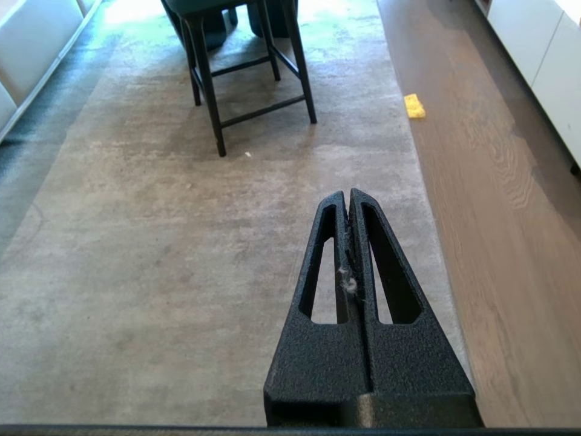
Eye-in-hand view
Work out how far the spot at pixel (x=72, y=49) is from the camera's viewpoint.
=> I'd estimate 221.2 cm.
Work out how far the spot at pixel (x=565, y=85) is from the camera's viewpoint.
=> I'd estimate 124.9 cm.
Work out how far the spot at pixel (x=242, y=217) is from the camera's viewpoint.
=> I'd estimate 134.2 cm.
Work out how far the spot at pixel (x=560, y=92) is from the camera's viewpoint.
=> I'd estimate 128.3 cm.
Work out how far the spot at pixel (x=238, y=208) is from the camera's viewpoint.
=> I'd estimate 136.7 cm.
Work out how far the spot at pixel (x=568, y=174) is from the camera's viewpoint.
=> I'd estimate 132.1 cm.
